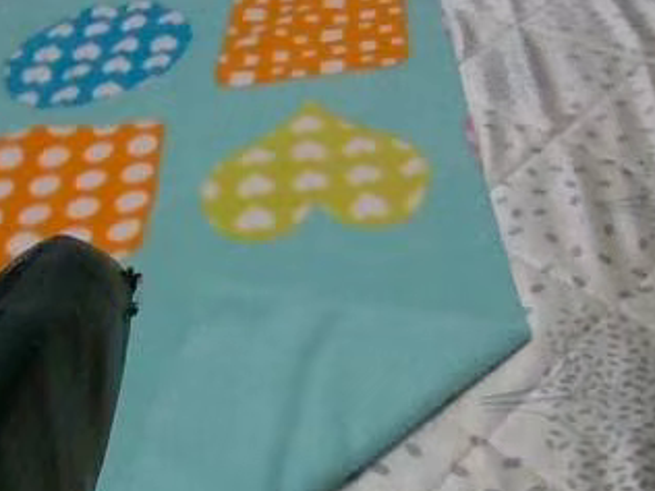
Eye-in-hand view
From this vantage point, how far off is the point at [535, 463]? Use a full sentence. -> The camera depth at the point at [535, 463] is 35 cm.
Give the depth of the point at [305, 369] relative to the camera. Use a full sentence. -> The point at [305, 369] lies at roughly 39 cm from the camera.
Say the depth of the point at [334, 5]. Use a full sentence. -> Looking through the camera, the point at [334, 5] is about 67 cm away.
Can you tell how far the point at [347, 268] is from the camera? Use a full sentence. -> From the lens, the point at [347, 268] is about 44 cm away.
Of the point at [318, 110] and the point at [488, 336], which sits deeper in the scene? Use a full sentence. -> Between the point at [318, 110] and the point at [488, 336], the greater distance from the camera belongs to the point at [318, 110].
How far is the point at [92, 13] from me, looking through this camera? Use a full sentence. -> The estimated depth of the point at [92, 13] from the camera is 70 cm.
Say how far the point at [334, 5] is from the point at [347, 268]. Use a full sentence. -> The distance separating the point at [334, 5] and the point at [347, 268] is roughly 30 cm.
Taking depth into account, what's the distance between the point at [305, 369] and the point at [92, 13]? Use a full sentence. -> The 3D distance between the point at [305, 369] and the point at [92, 13] comes to 43 cm.
